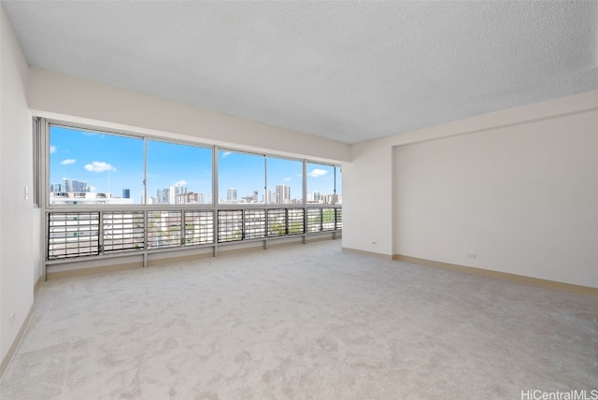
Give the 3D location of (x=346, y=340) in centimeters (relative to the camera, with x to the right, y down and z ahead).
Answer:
(38, 113, 212)

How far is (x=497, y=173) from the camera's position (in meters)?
3.94

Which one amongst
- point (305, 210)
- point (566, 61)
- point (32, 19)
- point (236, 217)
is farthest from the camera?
point (305, 210)

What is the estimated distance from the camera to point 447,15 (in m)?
1.85

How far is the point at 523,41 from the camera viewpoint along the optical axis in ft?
6.98

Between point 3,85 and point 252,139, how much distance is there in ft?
9.32

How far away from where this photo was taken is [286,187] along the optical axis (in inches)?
268

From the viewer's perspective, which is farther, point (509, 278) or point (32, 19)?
point (509, 278)

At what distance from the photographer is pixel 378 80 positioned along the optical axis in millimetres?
2855

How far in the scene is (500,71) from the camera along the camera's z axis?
261 centimetres

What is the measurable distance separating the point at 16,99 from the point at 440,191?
541cm

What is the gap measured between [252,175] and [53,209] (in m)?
3.46

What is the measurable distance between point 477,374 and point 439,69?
2.58 metres

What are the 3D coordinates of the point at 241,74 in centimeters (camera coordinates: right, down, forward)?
(-60, -130, 272)

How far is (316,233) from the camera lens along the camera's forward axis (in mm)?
7289

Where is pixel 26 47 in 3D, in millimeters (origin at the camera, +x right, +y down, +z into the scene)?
(-2386, -1338, 2301)

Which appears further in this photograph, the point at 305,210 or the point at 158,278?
the point at 305,210

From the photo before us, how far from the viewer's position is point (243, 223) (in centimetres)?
580

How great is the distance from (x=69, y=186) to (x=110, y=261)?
1286 mm

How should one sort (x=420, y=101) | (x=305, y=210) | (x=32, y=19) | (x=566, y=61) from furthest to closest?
(x=305, y=210) → (x=420, y=101) → (x=566, y=61) → (x=32, y=19)

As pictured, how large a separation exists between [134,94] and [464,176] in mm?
4939

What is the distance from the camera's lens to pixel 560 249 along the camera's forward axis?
11.2ft

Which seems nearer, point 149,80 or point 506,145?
point 149,80
